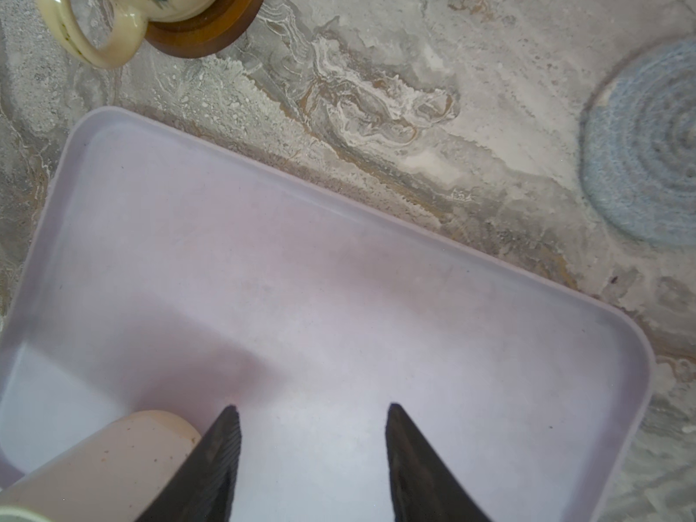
Question: What's the sideways correction so the jaws line up with the cup at pixel 118,48 (inches)? No need to be exact. Positive means right.
Answer: -4

Question: In the gripper frame, how far must I translate up or down so I'm aligned with the brown disc at pixel 196,37 (inches)? No need to be exact. Use signs: + is up.
Answer: +5

Question: In the wrist view, how should the gripper be shifted to sit in line with the blue coaster at pixel 654,129 (inches)? No need to be exact. Positive means right and up.
Answer: (+7, +3)

